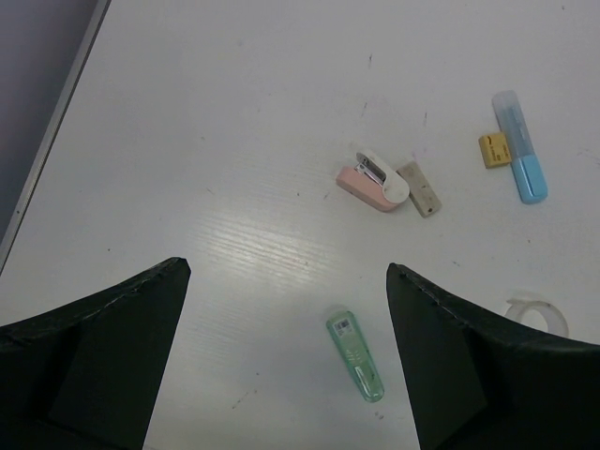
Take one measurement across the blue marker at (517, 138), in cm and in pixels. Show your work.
Actual span ≈ 11.9 cm
Edge pixels: (503, 92), (536, 201)
Span in pixels = √((536 − 503)² + (201 − 92)²) = 114 px
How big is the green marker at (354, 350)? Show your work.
Actual span ≈ 8.7 cm
Edge pixels: (336, 312), (379, 400)
Span in pixels = √((379 − 336)² + (400 − 312)²) = 98 px
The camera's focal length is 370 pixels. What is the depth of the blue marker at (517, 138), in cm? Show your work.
Distance = focal length × actual span / span in pixels = 370 × 11.9 / 114 = 38.6 cm
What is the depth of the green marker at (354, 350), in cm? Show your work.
Distance = focal length × actual span / span in pixels = 370 × 8.7 / 98 = 32.8 cm
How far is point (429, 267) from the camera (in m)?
0.357
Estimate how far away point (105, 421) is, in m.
0.090
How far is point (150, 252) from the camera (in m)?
0.361
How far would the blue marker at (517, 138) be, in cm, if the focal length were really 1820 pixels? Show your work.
Distance = focal length × actual span / span in pixels = 1820 × 11.9 / 114 = 190.0 cm
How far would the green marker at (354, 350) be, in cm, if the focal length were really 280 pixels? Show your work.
Distance = focal length × actual span / span in pixels = 280 × 8.7 / 98 = 24.9 cm
